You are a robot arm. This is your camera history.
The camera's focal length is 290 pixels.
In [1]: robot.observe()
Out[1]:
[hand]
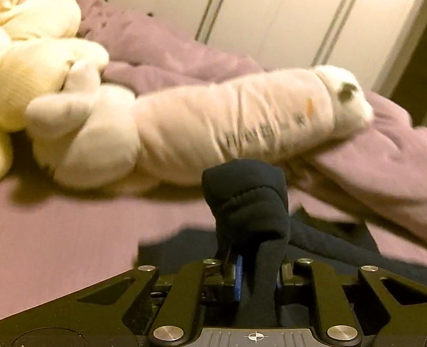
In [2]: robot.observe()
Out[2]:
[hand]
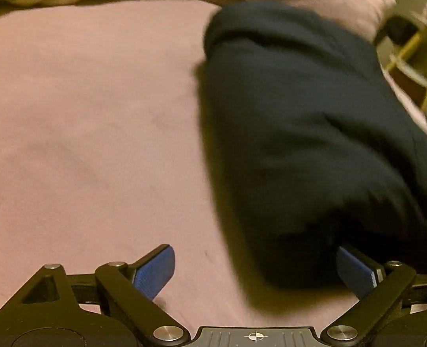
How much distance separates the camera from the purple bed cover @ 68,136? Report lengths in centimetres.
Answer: approx. 28.3cm
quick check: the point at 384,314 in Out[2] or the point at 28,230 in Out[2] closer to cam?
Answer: the point at 384,314 in Out[2]
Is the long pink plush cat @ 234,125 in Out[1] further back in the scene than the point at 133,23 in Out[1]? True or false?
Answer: false
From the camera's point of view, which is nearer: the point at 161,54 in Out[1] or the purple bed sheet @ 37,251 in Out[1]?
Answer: the purple bed sheet @ 37,251 in Out[1]
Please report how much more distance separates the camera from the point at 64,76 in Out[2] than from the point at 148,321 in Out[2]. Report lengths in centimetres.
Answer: approx. 28.9cm
